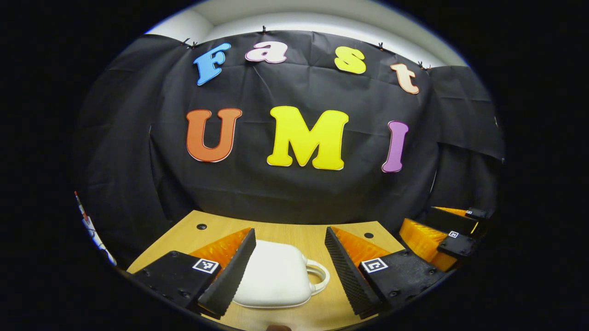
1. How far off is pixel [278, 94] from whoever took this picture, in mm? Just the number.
555
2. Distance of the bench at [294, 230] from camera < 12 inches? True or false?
False.
